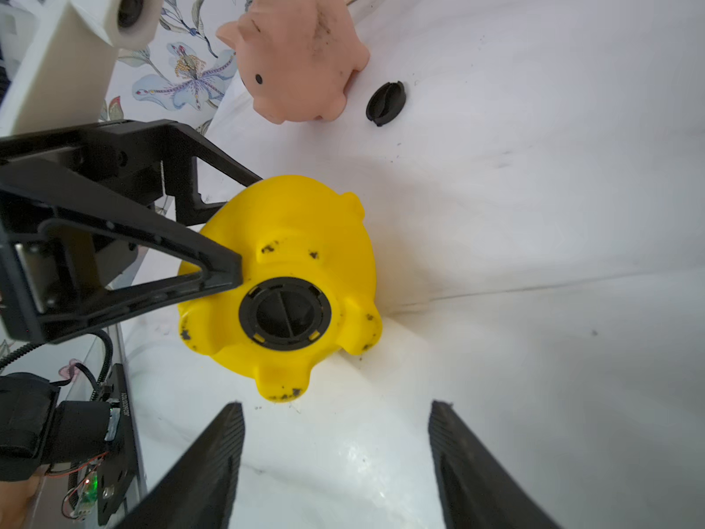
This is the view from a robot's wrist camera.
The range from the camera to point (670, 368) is 111 millimeters.
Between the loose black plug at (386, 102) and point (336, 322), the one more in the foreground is point (336, 322).
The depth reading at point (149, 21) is 126 millimeters.
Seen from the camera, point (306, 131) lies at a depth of 315 millimeters.
